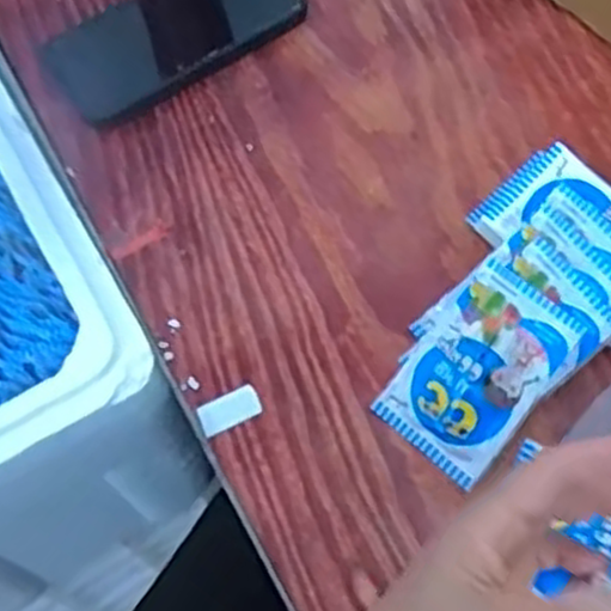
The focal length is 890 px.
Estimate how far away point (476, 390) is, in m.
0.462
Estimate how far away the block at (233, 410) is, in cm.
47.6
